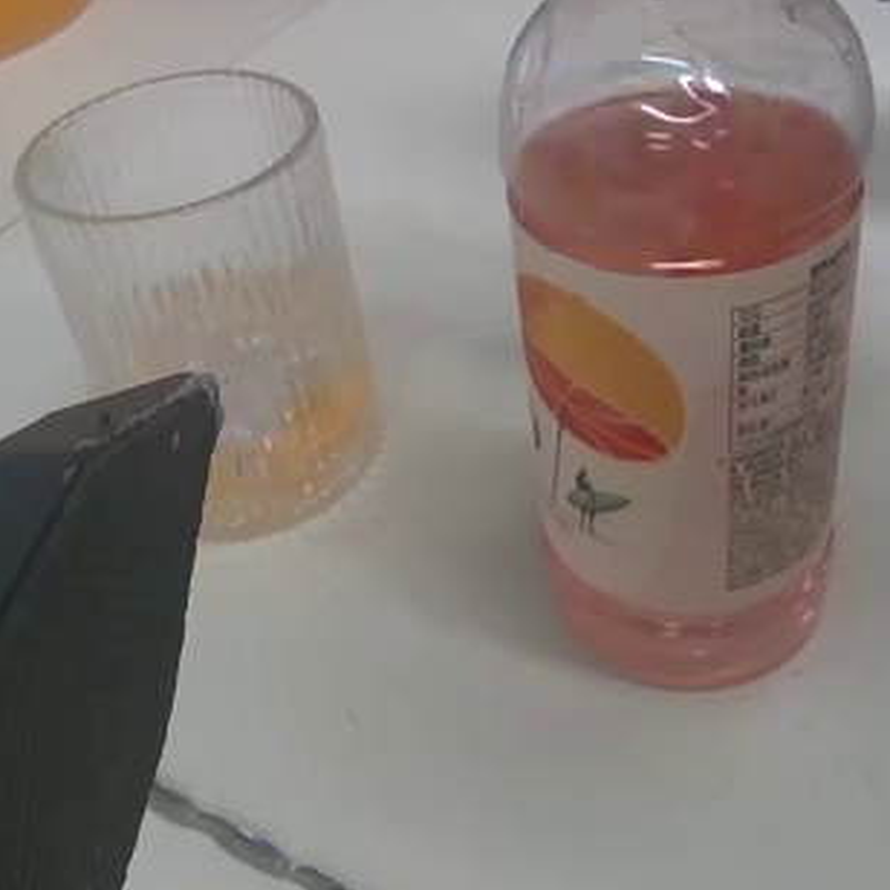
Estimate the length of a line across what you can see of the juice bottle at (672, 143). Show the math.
Real span ≈ 5.7 cm
Edge pixels: (504, 143), (868, 143)
Span in the image = 868 - 504 = 364 px
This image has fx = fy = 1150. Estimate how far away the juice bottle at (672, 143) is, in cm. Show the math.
Distance from the camera = focal length · real span / span in the image = 1150 · 5.7 / 364 = 18.0 cm
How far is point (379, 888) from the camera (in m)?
0.206
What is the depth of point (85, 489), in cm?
7.2
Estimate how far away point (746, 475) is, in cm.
20.2
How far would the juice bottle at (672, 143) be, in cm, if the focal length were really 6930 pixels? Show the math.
Distance from the camera = focal length · real span / span in the image = 6930 · 5.7 / 364 = 108.5 cm
